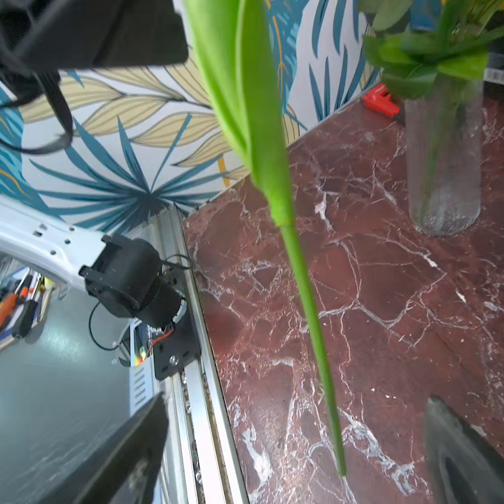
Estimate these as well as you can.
Query: Suppose a toy car drives from the vase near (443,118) straight to the photo's right side. Does it have to cross the middle of the photo?
Result: no
Query: If this photo were rotated 360 degrees, which side would the vase be on, right or left?
Result: right
